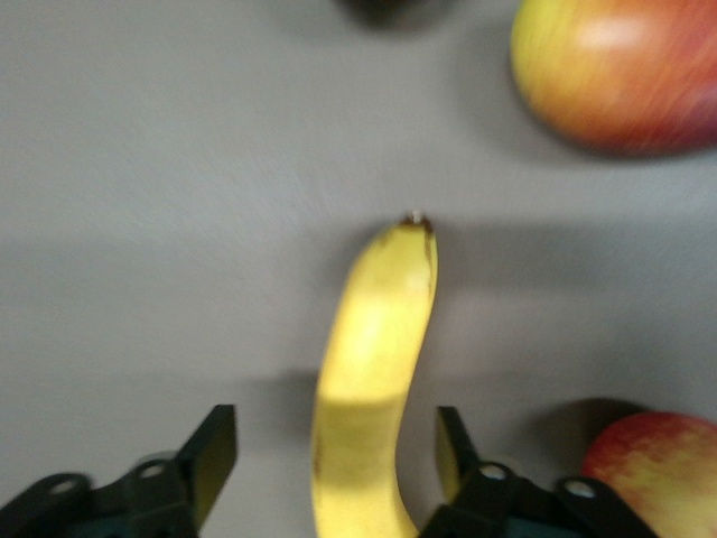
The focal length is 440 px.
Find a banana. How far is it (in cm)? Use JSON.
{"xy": [374, 344], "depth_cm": 17.1}
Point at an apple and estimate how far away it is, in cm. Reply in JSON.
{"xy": [618, 73], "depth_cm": 13.8}
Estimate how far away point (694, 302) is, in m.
0.19
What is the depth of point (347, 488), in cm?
17.3
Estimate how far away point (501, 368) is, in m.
0.20
